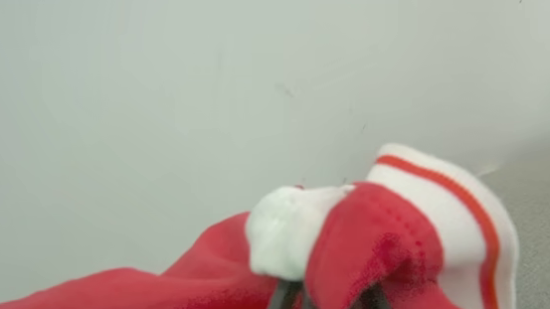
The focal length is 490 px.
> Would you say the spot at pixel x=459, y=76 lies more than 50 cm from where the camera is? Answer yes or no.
Yes.
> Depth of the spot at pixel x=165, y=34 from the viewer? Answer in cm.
61 cm.
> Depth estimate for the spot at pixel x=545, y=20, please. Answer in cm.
102 cm.
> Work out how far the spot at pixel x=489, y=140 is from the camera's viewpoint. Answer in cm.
108 cm.
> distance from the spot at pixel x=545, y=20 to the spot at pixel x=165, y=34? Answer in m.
0.83 m.
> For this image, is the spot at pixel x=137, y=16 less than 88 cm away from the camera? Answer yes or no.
Yes.
